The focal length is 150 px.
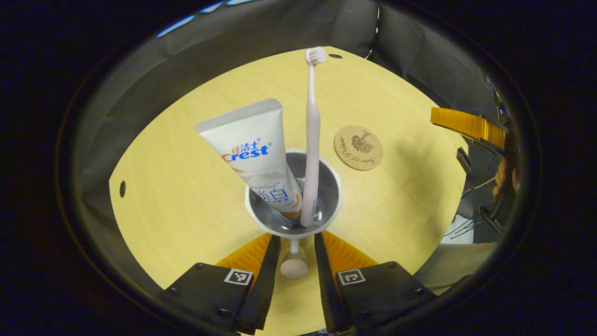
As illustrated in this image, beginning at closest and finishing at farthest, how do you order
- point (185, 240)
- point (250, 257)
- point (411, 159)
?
point (250, 257) → point (185, 240) → point (411, 159)

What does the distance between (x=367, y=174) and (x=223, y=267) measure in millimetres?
256

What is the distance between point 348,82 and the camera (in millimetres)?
356

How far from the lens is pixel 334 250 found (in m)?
0.099

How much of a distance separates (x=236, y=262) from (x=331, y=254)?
70mm

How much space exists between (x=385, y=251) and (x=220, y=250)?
0.921ft

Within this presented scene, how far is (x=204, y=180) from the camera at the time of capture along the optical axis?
228 millimetres

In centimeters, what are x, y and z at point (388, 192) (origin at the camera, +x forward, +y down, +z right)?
(22.9, 4.8, 16.3)

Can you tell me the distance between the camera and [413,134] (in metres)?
0.281

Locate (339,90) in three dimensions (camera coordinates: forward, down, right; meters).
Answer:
(0.335, -0.241, 0.112)

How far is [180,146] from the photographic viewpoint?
0.841ft

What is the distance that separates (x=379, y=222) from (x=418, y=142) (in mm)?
249

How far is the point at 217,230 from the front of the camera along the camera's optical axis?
19.9 cm

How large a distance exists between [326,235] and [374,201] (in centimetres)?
14.0

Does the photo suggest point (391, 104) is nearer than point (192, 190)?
No

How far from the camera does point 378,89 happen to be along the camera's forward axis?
351mm

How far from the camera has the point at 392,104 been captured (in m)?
0.322

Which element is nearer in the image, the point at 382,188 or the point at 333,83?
the point at 382,188

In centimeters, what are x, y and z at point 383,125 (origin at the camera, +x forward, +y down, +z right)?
(28.5, -11.3, 19.4)

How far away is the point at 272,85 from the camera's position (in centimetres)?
33.1

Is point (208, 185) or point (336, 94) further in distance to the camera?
point (336, 94)

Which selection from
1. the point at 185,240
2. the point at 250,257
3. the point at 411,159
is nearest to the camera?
the point at 250,257

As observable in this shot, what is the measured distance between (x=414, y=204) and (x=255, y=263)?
295 millimetres
